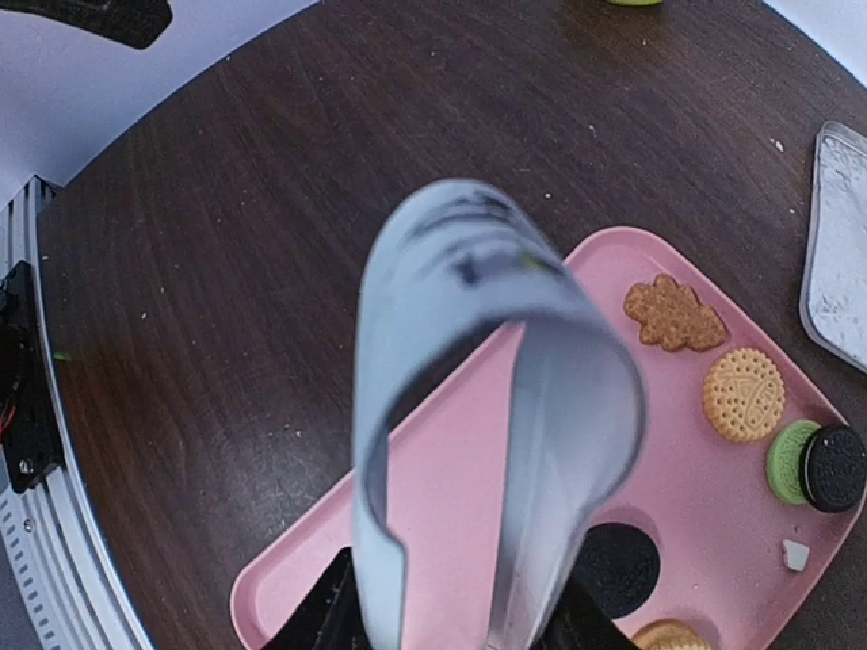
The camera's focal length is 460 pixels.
### teleop check: sideways distance from claw to the black sandwich cookie near column 820, row 477?
A) left by 18.7 centimeters B) right by 18.7 centimeters
B) right by 18.7 centimeters

### How far does the TCP still need to travel forward to reach the level of the black sandwich cookie near column 820, row 477?
A) 11.7 centimeters B) 23.6 centimeters C) 5.8 centimeters D) 47.7 centimeters
C) 5.8 centimeters

### do i go right to grab the tray near column 696, row 493?
A) Yes B) No
A) Yes

### how far do the fingers have to go forward to get to the tray near column 696, row 493
A) 7.9 centimeters B) 4.1 centimeters
A) 7.9 centimeters

